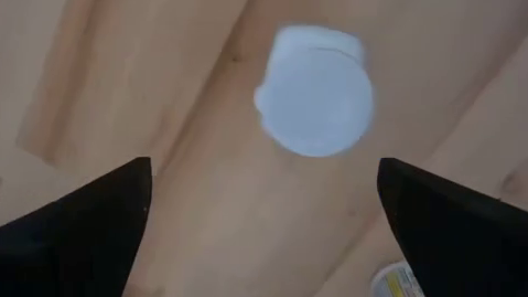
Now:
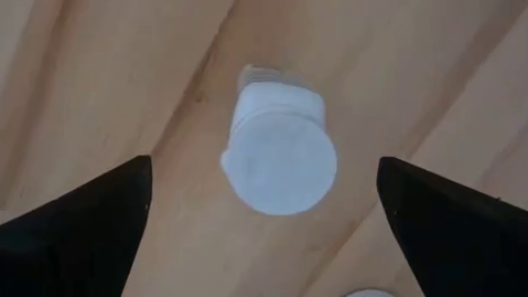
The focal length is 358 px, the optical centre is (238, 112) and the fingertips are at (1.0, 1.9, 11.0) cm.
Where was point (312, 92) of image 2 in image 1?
[349, 37]
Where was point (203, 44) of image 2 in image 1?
[238, 6]
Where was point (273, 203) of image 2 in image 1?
[309, 142]
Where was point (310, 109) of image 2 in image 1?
[347, 49]
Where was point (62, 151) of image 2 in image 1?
[104, 111]
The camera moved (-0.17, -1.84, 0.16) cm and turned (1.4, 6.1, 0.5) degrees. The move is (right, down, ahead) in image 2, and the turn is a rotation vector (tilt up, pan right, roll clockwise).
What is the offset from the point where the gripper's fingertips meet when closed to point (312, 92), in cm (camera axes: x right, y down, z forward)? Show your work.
Match in image 1: (349, 37)
Lens distortion: small
With the camera's turn undone = (349, 37) rotated by (-1.4, -6.1, -0.5) degrees = (307, 47)
Shift in y = 47 − 92 = -45 px
Pixels from centre = 47 − 112 = -65 px
Depth = (focal length × move down − pixels from centre × move ahead) ÷ shift = (358 × (-1.84) − (-65) × 0.16) ÷ (-45) = (-658.72 − (-10.4)) ÷ (-45) = -648.32 ÷ (-45) = 14.4 cm
Right of the camera = (x − centre x) × depth ÷ focal length = (312 − 238) × 14.4 ÷ 358 = 3.0 cm
Down from the camera = (y − centre y) × depth ÷ focal length = (92 − 112) × 14.4 ÷ 358 = -0.8 cm
From the fingertips = (right, down, depth) − fingertips = (3.0, -0.8, 14.4) − (1.0, 1.9, 11.0) = (2.0, -2.7, 3.4) cm
Would closing now pinch that exact spot? no
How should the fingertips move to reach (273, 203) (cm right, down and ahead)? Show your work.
Match in image 1: (309, 142)
Lens distortion: small
With the camera's turn undone = (309, 142) rotated by (-1.4, -6.1, -0.5) degrees = (270, 150)
Shift in y = 150 − 203 = -53 px
Pixels from centre = 150 − 112 = 38 px
Depth = (focal length × move down − pixels from centre × move ahead) ÷ shift = (358 × (-1.84) − 38 × 0.16) ÷ (-53) = (-658.72 − 6.08) ÷ (-53) = -664.8 ÷ (-53) = 12.5 cm
Right of the camera = (x − centre x) × depth ÷ focal length = (273 − 238) × 12.5 ÷ 358 = 1.2 cm
Down from the camera = (y − centre y) × depth ÷ focal length = (203 − 112) × 12.5 ÷ 358 = 3.2 cm
From the fingertips = (right, down, depth) − fingertips = (1.2, 3.2, 12.5) − (1.0, 1.9, 11.0) = (0.2, 1.3, 1.5) cm
Would closing now pinch that exact spot? maybe
